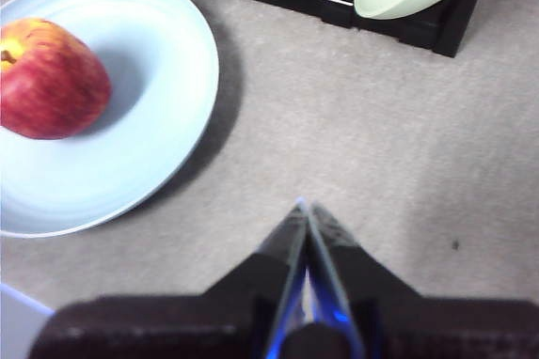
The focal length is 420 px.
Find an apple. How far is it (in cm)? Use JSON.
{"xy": [55, 90], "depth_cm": 24.8}
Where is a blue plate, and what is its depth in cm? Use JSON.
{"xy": [66, 185], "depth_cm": 28.0}
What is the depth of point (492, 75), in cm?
29.5
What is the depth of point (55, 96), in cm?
24.9
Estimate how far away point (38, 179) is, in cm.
28.3
